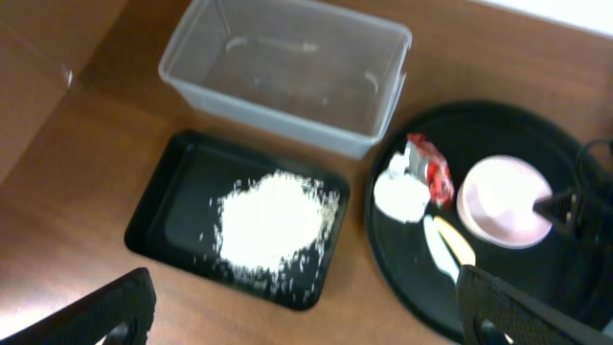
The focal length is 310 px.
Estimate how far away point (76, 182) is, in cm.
46.8
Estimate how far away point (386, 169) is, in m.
0.45
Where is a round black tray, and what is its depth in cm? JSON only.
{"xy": [556, 269], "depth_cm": 42.5}
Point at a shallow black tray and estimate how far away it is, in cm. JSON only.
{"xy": [203, 164], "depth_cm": 47.5}
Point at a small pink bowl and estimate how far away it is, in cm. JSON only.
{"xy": [501, 190], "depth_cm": 45.4}
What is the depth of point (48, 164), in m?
0.48
